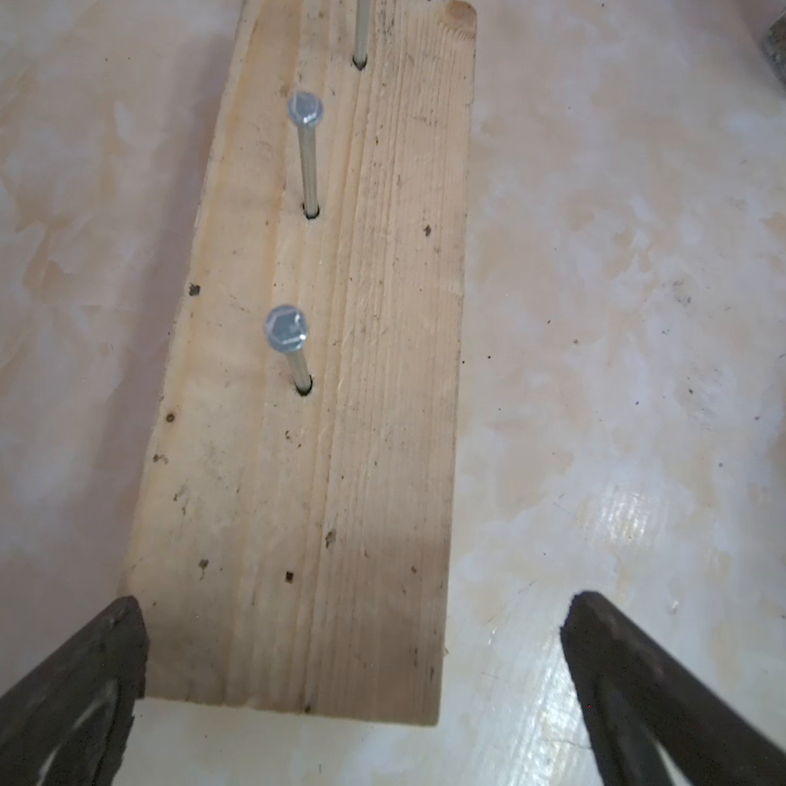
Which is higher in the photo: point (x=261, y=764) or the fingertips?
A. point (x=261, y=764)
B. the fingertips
B
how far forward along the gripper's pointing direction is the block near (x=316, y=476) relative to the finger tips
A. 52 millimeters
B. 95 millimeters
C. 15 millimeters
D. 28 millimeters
D
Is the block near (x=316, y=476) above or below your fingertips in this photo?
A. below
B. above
B
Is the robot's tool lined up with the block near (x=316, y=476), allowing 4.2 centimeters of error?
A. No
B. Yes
B
